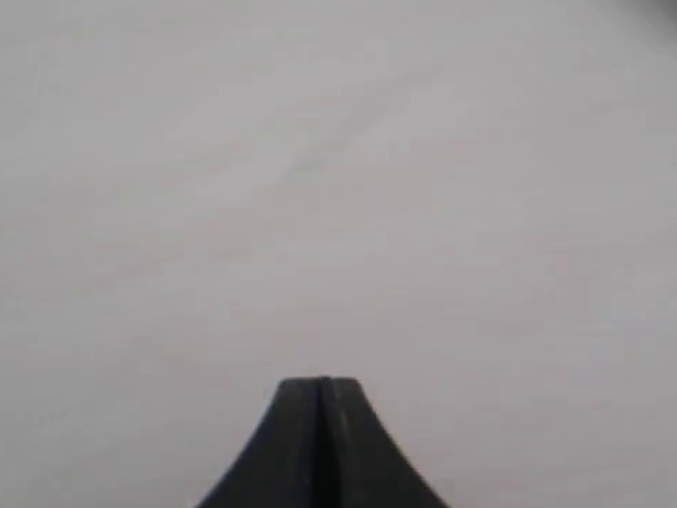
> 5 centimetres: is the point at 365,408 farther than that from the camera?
yes
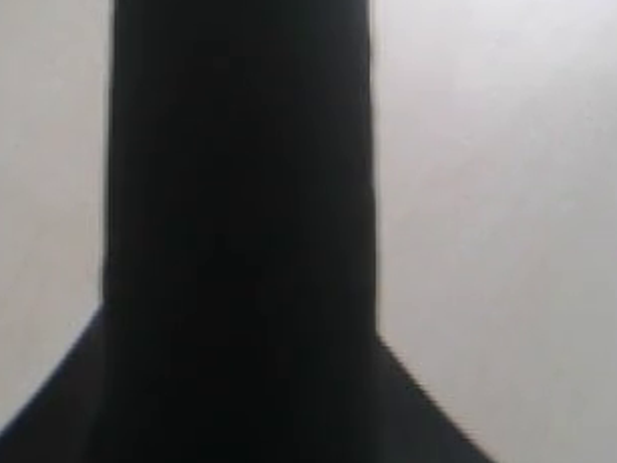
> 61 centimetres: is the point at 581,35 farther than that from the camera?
no
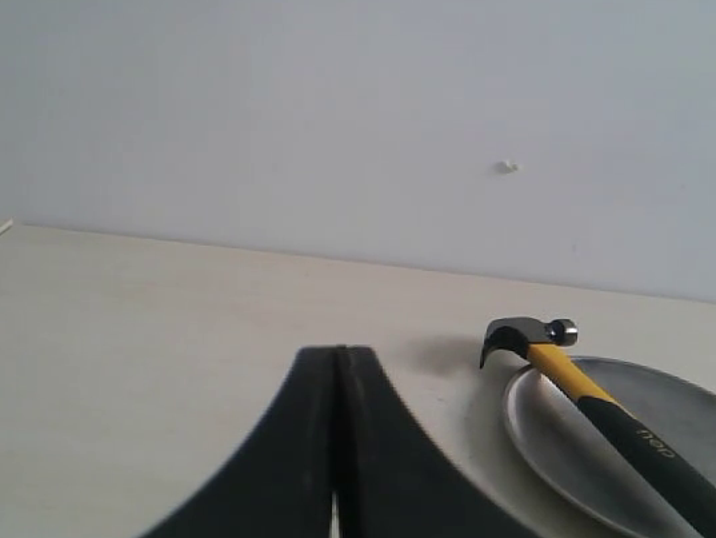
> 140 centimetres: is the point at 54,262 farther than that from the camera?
no
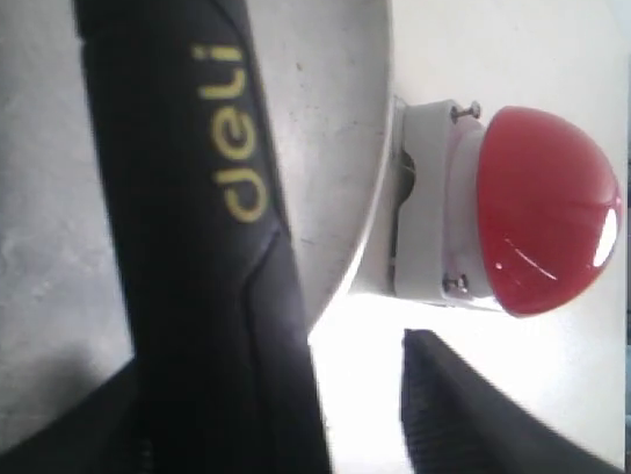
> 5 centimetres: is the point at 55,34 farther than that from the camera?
yes
